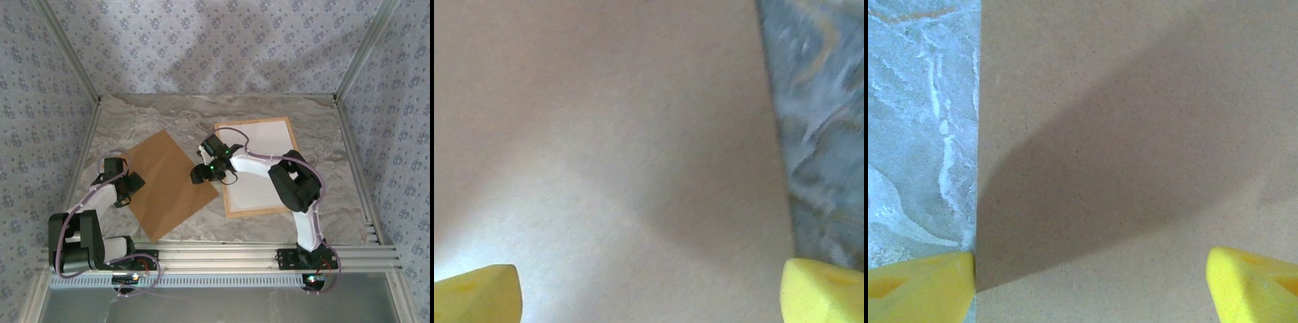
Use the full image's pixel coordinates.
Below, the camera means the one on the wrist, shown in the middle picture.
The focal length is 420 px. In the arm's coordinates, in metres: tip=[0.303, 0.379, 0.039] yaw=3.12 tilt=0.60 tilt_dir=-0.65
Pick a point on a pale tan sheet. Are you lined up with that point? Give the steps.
Pale tan sheet: pixel (539, 81)
Going straight down, the gripper lands at: (683, 253)
Offset right in the image: about -0.044 m
Offset up in the image: about 0.045 m
Image right, in the arm's axes = (cos(yaw), sin(yaw)) = (cos(3.12), sin(3.12)) = (-1.000, 0.022)
Image up, in the arm's axes = (-sin(yaw), cos(yaw)) = (-0.022, -1.000)
Move = offset right * image right + offset up * image up = -0.044 * (-1.000, 0.022) + 0.045 * (-0.022, -1.000) = (0.043, -0.046) m
Target = tip + move = (0.303, 0.379) + (0.043, -0.046) = (0.346, 0.333) m
Distance to move = sqrt(0.043^2 + (-0.046)^2) = 0.063 m
Lined up (within 0.02 m)? 0.063 >= 0.02, so no
